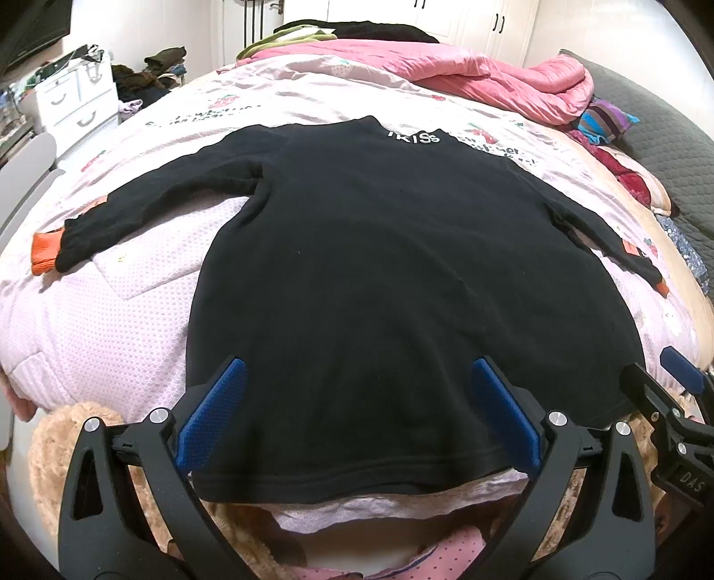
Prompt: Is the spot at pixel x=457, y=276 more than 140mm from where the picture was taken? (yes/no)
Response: yes

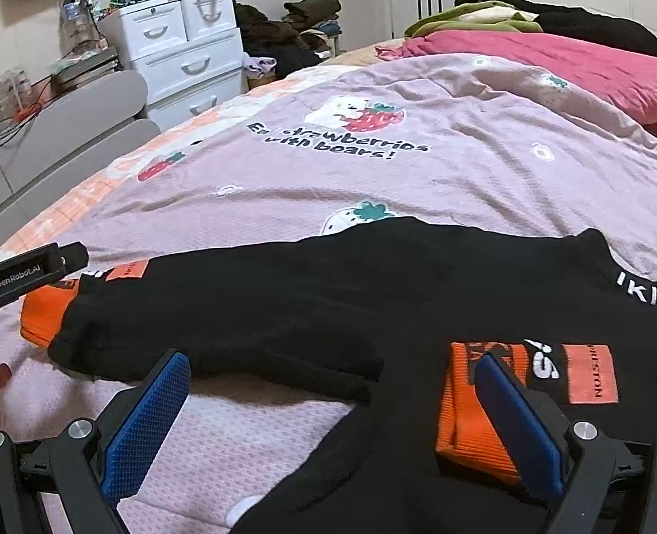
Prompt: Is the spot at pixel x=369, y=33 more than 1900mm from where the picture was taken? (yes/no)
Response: yes

